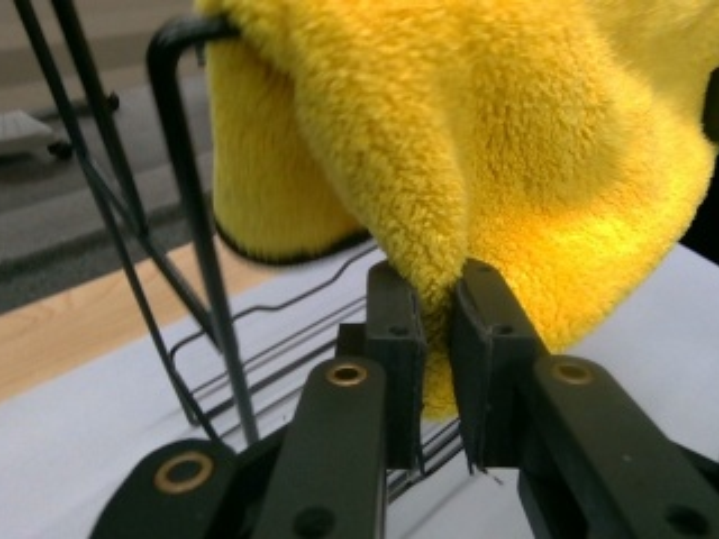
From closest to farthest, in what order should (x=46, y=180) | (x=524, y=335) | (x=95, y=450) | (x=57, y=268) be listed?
(x=524, y=335) → (x=95, y=450) → (x=57, y=268) → (x=46, y=180)

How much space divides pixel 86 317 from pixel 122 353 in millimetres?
70

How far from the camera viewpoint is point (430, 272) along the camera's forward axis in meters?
0.094

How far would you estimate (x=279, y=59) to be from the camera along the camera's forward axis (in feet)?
0.256

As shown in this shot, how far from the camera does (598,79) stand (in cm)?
10.3

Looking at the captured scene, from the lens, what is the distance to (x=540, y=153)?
105mm

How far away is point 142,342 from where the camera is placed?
1.140 feet

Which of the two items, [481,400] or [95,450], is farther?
[95,450]

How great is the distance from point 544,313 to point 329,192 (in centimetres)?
6.0

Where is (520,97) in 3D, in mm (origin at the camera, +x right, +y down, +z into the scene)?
(32, -34, 96)

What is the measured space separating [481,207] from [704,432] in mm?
324

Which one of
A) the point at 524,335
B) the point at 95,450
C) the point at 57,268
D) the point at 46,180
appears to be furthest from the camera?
the point at 46,180

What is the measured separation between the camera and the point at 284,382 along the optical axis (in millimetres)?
330

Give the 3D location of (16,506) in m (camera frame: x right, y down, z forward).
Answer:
(-0.183, 0.127, 0.266)

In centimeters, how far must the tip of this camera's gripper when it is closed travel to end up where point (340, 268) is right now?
30.2

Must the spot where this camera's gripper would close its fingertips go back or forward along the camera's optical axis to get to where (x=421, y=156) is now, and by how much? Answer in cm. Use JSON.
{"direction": "back", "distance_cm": 2.7}

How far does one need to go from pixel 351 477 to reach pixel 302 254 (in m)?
0.069

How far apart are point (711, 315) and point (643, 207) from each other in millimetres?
357

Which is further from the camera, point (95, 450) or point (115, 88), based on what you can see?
point (115, 88)

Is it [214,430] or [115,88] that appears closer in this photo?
[214,430]

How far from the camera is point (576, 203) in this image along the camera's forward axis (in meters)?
0.121

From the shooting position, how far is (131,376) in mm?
327

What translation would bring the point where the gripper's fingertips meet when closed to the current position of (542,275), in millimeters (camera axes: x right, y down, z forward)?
(30, -6, 3)

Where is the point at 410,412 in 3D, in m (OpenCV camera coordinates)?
(0.008, 0.023, 0.078)

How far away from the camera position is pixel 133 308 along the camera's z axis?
0.395 m

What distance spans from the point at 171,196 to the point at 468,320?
1531 mm

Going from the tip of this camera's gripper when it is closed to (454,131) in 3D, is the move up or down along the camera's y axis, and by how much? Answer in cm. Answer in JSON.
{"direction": "up", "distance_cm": 3.4}
